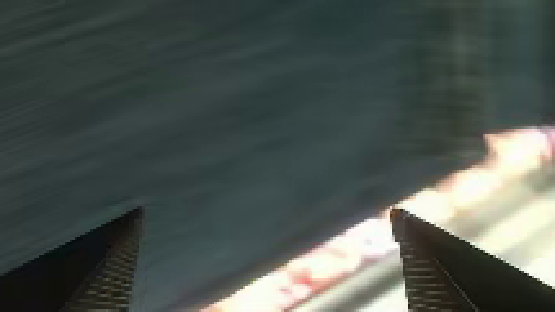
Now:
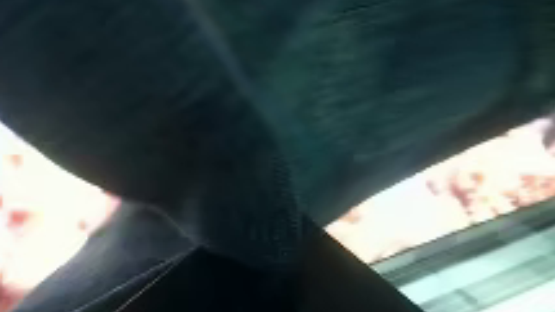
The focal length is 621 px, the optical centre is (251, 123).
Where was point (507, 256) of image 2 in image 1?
[553, 212]
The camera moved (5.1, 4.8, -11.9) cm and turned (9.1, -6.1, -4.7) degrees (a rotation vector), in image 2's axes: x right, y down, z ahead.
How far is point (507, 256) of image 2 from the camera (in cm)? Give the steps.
Same point in image 1: (553, 212)
Lens distortion: small
Corrected for the turn = (553, 212) rotated by (-9.1, 6.1, 4.7) degrees = (641, 355)
Disparity in x = 641 - 507 = 134 px
Pixels from centre = 641 - 251 = 390 px
Depth = (focal length · move right - pixels from centre · move ahead) / disparity = (621 · 5.1 - 390 · (-11.9)) / 134 = (3167.1 - (-4641)) / 134 = 7808.1 / 134 = 58.3 cm
